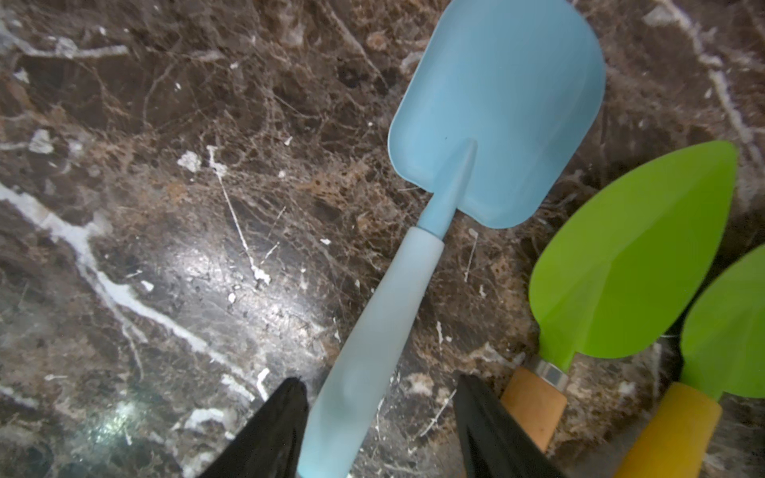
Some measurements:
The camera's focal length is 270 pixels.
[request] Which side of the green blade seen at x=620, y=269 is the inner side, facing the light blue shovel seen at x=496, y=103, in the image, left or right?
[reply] left
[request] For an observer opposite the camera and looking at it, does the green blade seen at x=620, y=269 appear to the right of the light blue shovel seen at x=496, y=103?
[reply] no
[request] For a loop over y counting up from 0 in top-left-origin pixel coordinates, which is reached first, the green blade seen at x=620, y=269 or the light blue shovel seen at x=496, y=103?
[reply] the light blue shovel
